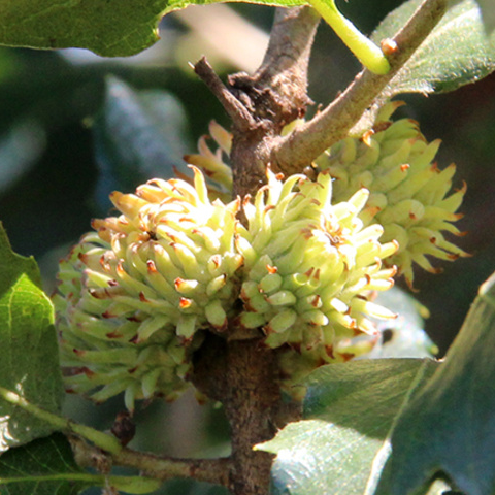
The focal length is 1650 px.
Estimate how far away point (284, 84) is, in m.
0.132
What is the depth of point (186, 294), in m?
0.125
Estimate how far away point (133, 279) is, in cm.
12.7
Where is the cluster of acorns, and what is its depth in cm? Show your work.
Pixel: (250, 262)
Endpoints: (60, 332), (452, 188)
Span in pixels = √((452 − 60)² + (332 − 188)²) = 418 px
Real span ≈ 3.2 cm
Distance from the camera = focal length × real span ÷ span in pixels = 1650 × 3.2 ÷ 418 = 12.6 cm
